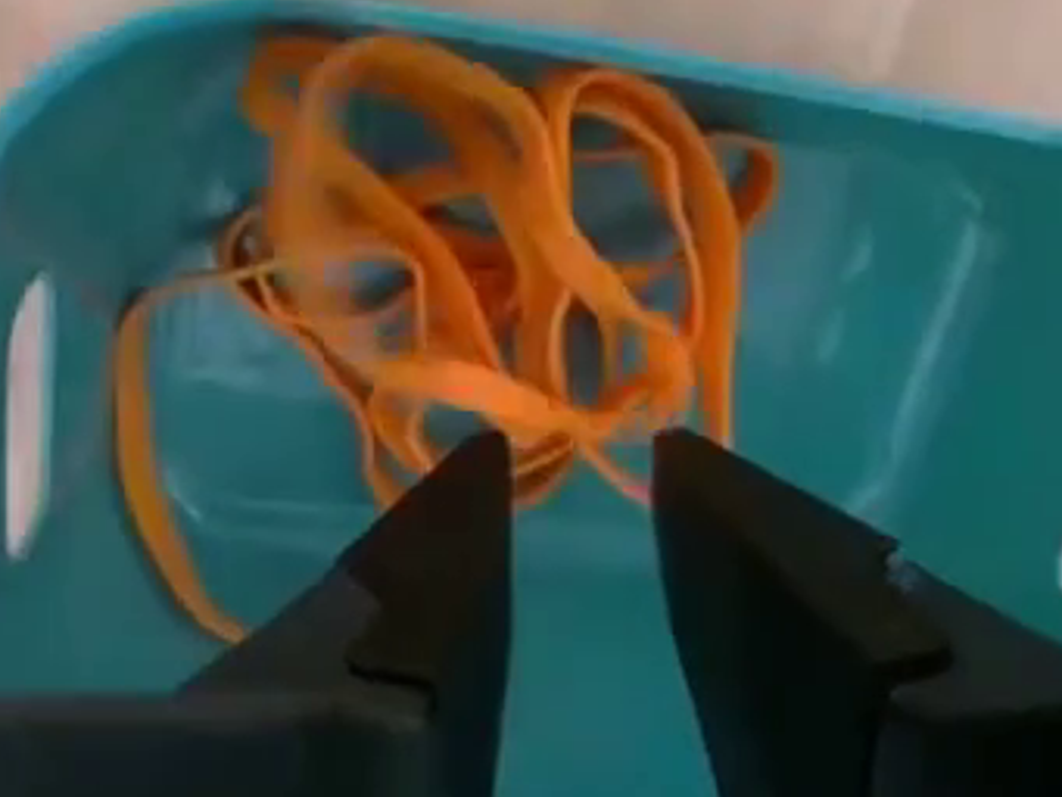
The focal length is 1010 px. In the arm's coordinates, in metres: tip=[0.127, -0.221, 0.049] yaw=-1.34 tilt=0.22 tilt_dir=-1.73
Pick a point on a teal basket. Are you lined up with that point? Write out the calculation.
Teal basket: pixel (973, 300)
Where the gripper would land: (501, 335)
Error right in the image ≈ 0.083 m
Error up in the image ≈ -0.005 m (measured parallel to the ground, though from here the point appears above the landing spot)
Image right, in the arm's axes = (cos(yaw), sin(yaw)) = (cos(-1.34), sin(-1.34)) = (0.229, -0.973)
Image up, in the arm's axes = (-sin(yaw), cos(yaw)) = (0.973, 0.229)
Move = error right × image right + error up × image up = 0.083 × (0.229, -0.973) + (-0.005) × (0.973, 0.229) = (0.014, -0.082) m
Goal = tip + move = (0.127, -0.221) + (0.014, -0.082) = (0.141, -0.303) m
Length of the move = √(0.014² + (-0.082)²) = 0.083 m
Lined up (within 0.02 m)? 0.083 ≥ 0.02, so no
